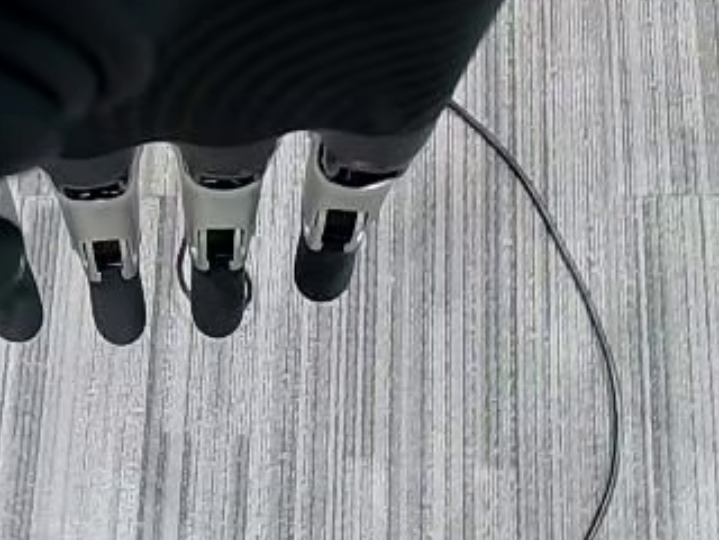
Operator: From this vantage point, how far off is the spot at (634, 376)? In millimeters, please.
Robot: From the lens, the spot at (634, 376) is about 674 mm away.
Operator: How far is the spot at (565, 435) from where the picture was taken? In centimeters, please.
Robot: From the viewpoint of this photo, the spot at (565, 435) is 64.7 cm away.
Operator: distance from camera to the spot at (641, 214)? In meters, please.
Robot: Measured from the camera, the spot at (641, 214) is 0.718 m away.
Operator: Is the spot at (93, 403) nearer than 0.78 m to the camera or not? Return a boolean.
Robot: true
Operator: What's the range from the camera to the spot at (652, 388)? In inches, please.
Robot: Along the camera's viewing axis, the spot at (652, 388) is 26.5 in out.
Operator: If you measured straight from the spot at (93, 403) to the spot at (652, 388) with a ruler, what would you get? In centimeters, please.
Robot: Going straight from the spot at (93, 403) to the spot at (652, 388) covers 47.6 cm.
